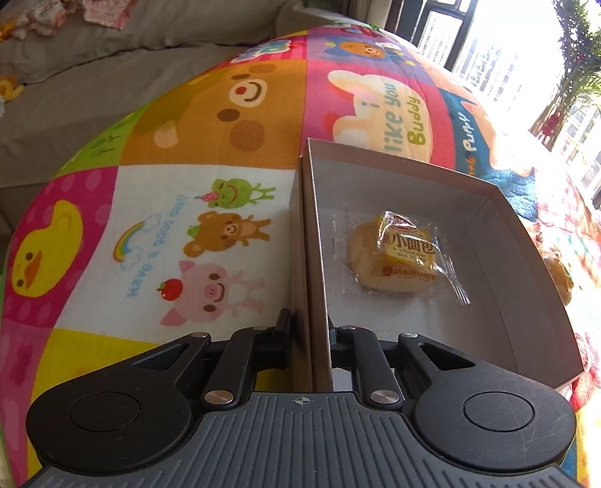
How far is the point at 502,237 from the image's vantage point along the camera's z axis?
207 mm

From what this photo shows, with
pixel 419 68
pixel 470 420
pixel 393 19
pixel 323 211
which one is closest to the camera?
pixel 470 420

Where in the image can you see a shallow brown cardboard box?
(500,308)

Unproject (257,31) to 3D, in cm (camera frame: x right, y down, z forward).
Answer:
(-18.2, -86.5, 86.4)

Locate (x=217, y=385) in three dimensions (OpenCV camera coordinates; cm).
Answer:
(-2.2, 3.5, 6.3)

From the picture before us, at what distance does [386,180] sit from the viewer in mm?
208

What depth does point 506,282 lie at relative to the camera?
0.652 ft

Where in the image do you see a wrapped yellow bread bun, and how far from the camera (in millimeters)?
[398,255], 181 millimeters

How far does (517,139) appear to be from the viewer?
1.184 ft

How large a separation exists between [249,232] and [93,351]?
0.148 metres

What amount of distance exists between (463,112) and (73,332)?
0.521 m

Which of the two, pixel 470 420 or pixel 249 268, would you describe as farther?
pixel 249 268

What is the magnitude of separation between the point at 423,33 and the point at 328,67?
11.142 feet

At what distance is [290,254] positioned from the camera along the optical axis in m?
0.201

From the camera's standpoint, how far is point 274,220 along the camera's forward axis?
0.228m

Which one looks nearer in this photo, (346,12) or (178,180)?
(178,180)

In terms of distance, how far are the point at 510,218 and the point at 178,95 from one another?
1.259 ft

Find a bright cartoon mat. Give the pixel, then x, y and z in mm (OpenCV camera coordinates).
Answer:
(180, 225), at (-103, -19, 222)

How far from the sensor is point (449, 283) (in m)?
0.208

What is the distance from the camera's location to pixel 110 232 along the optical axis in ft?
0.746
